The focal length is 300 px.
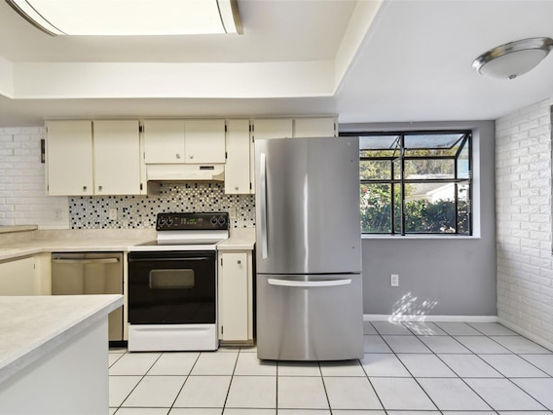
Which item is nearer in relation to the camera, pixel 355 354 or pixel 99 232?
pixel 355 354

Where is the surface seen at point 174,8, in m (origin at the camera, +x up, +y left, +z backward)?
(0.99, 0.51, -1.49)

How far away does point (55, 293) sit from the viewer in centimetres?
241

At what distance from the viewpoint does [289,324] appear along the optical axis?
224 cm

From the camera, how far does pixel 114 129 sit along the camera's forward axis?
274 cm

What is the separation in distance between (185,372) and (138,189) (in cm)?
161

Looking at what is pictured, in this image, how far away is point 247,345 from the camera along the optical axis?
254cm

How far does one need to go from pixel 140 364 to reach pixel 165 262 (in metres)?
0.77

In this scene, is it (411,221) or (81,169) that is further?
(411,221)

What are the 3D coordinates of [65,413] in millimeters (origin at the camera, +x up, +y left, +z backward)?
(-550, 563, -794)

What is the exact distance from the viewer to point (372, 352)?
2457mm

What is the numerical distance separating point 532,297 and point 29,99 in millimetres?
4454

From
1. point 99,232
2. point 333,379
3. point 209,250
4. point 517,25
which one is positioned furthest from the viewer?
point 99,232

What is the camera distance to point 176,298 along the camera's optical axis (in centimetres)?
242

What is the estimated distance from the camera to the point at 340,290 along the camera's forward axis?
88.3 inches

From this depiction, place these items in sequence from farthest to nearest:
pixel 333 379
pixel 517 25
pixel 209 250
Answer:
pixel 209 250 > pixel 333 379 > pixel 517 25

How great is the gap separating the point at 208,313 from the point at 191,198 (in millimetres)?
1162

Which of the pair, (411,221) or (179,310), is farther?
(411,221)

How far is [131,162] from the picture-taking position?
275cm

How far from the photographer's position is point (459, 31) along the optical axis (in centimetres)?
155

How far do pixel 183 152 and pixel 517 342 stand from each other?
337 centimetres

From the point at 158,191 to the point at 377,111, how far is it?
2.25m

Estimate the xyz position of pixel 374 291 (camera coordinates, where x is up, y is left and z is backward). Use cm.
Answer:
(-88, -102, -317)
